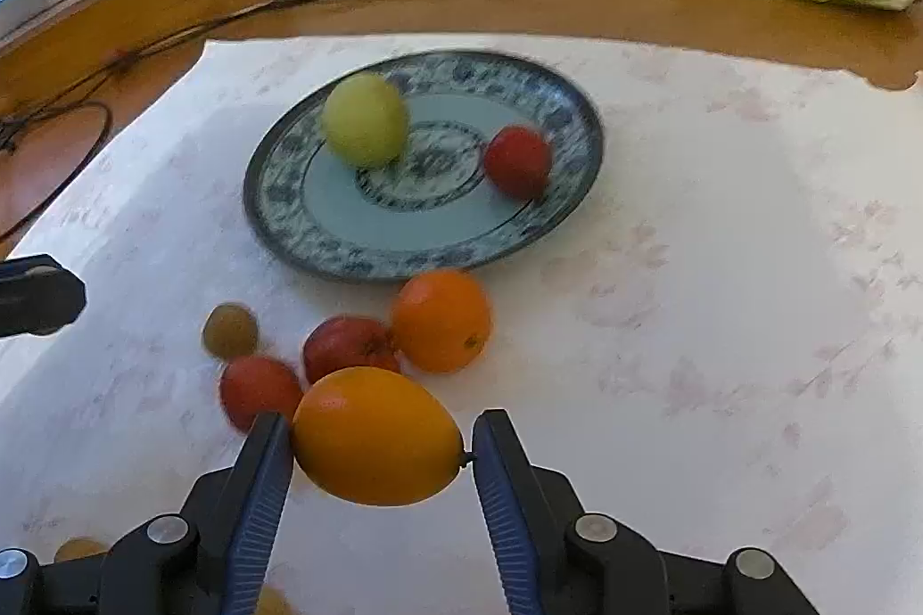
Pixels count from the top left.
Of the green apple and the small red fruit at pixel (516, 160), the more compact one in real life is the small red fruit.
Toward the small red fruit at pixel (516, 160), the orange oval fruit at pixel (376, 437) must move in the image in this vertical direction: up.
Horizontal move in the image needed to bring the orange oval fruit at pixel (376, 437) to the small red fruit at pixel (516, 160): right.
